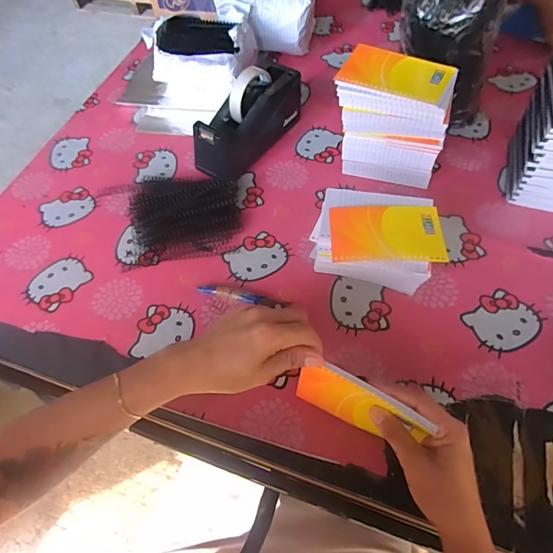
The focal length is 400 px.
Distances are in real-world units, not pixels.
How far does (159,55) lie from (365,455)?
0.725 m

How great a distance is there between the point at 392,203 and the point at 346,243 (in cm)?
8.8

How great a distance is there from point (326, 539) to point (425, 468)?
27.0 cm

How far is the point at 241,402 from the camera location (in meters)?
0.457

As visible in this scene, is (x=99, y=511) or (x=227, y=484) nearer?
(x=227, y=484)

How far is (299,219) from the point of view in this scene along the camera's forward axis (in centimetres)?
59.6

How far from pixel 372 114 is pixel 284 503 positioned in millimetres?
543

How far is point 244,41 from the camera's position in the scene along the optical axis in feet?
2.241

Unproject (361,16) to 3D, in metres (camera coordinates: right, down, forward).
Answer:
(0.195, -0.598, 0.910)

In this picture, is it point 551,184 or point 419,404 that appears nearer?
point 419,404

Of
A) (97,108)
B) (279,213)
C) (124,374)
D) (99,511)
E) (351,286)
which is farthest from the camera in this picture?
(99,511)

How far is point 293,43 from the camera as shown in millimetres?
780

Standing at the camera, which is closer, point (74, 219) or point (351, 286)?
point (351, 286)

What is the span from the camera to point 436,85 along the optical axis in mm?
492

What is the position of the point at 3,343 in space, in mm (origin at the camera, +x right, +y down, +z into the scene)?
(-349, 86, 500)

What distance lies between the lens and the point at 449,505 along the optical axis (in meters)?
0.342

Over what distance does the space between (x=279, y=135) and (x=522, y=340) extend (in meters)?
0.473

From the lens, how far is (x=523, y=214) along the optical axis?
590mm

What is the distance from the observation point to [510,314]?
0.506 metres

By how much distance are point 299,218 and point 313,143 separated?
170 millimetres

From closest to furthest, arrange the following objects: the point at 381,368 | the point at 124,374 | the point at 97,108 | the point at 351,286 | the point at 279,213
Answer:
the point at 124,374, the point at 381,368, the point at 351,286, the point at 279,213, the point at 97,108

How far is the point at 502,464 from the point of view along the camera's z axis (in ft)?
1.384

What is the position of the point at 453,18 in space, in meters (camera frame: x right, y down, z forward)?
(0.228, -0.333, 0.516)
